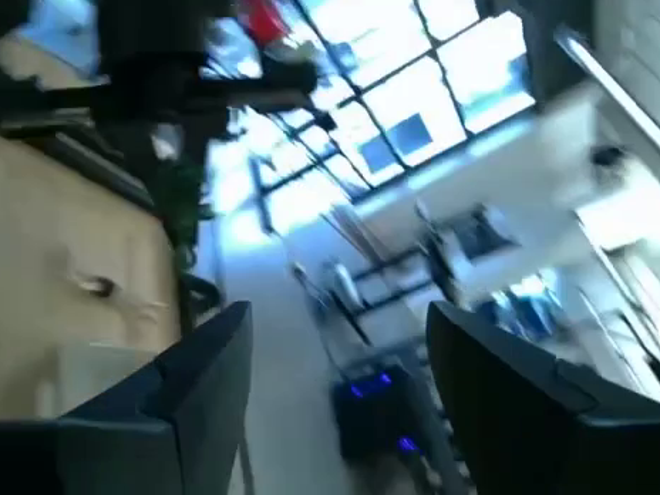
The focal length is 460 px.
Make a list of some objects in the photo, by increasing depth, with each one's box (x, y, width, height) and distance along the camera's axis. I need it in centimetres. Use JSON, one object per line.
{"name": "window", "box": [438, 11, 97, 121], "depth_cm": 403.0}
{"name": "window", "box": [260, 141, 52, 42], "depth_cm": 412.8}
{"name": "window", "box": [366, 57, 99, 108], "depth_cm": 429.9}
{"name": "window", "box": [331, 102, 72, 81], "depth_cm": 446.6}
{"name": "window", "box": [326, 155, 44, 44], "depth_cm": 451.9}

